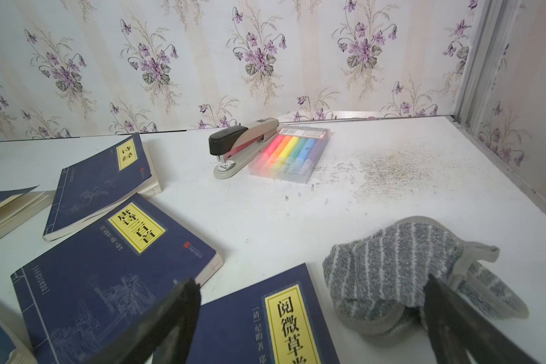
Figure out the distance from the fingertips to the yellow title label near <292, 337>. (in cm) approximately 11 centimeters
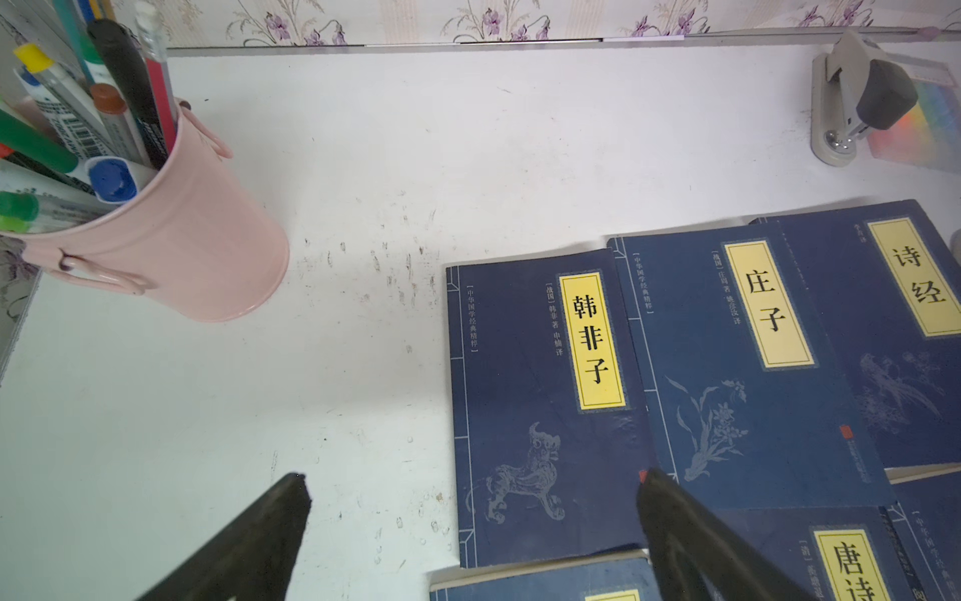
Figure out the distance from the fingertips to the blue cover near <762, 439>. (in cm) approximately 22 centimeters
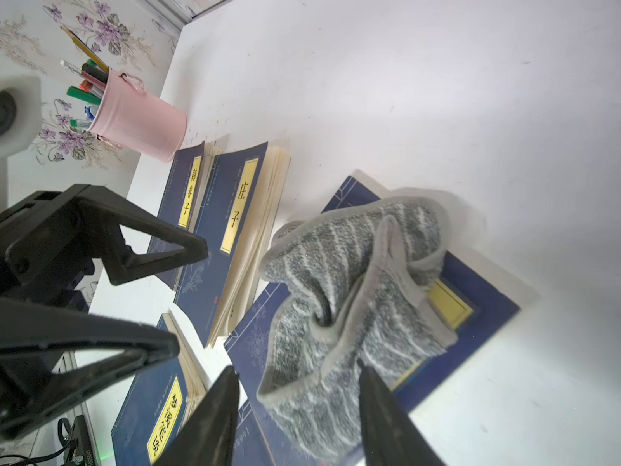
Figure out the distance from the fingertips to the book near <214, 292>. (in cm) approximately 18 centimeters
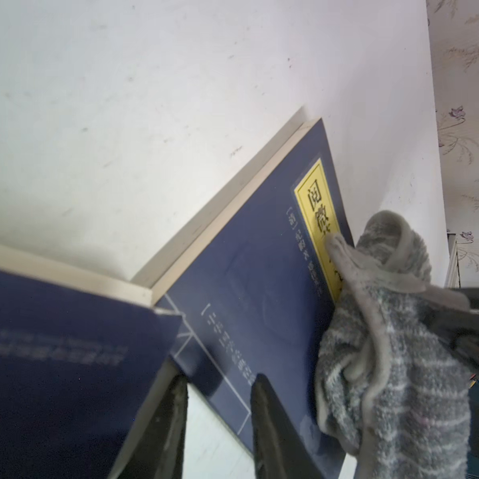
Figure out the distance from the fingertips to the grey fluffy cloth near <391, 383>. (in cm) approximately 10 centimeters
